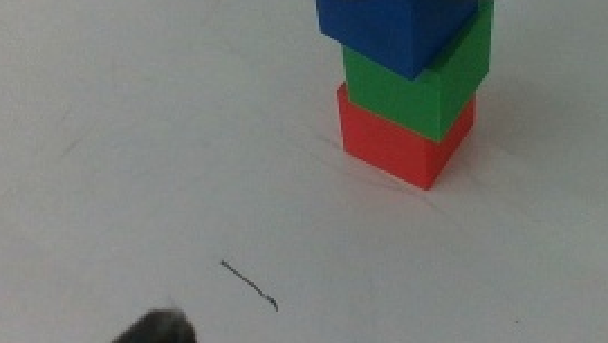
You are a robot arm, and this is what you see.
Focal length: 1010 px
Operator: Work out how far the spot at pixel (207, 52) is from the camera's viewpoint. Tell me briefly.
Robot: Its depth is about 571 mm.
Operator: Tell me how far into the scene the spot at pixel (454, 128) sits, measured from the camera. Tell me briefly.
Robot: That's 500 mm.
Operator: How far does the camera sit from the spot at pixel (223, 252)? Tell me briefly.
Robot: The spot at pixel (223, 252) sits about 497 mm away.
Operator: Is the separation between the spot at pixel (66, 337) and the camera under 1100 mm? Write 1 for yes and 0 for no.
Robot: 1
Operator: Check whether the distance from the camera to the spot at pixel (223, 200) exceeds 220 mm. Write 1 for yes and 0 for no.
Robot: 1
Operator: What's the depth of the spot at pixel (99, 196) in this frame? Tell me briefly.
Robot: It's about 522 mm away.
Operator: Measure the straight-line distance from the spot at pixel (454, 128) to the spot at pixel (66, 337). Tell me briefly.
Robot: That's roughly 206 mm.
